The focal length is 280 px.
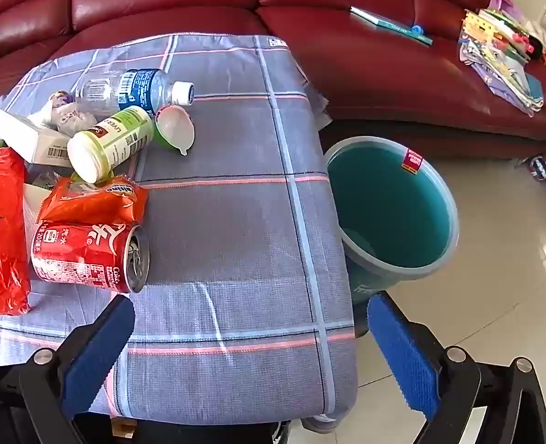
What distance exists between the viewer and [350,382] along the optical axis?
0.200 m

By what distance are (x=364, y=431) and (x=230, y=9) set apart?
1338mm

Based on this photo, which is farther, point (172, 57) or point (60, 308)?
point (172, 57)

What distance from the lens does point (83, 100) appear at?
280mm

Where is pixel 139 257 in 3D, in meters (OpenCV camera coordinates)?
(-0.106, 0.029, 0.208)

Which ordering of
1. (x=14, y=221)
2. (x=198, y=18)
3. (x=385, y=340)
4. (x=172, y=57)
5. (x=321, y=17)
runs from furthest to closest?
(x=321, y=17)
(x=198, y=18)
(x=172, y=57)
(x=14, y=221)
(x=385, y=340)

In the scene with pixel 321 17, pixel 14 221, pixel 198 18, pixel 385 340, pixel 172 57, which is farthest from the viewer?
pixel 321 17

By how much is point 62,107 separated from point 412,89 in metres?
0.768

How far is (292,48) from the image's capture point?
1.987ft

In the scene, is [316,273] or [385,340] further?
[316,273]

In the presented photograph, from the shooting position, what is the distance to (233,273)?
238 millimetres

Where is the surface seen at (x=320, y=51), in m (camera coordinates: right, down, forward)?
(0.126, -0.427, 0.614)

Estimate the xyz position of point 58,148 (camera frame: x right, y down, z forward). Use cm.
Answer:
(-22.1, -7.6, 22.5)

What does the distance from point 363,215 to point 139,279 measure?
486 millimetres

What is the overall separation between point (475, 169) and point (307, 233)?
1.290m

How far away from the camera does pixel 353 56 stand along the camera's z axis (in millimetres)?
624

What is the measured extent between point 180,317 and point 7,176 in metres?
0.237

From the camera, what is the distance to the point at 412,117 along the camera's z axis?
2.235ft

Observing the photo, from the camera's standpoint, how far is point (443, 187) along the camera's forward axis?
1.300 ft

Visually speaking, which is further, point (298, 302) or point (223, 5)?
point (223, 5)

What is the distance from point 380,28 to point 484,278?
95.7 centimetres

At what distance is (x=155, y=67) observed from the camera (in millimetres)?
399

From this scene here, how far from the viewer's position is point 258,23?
0.720 meters
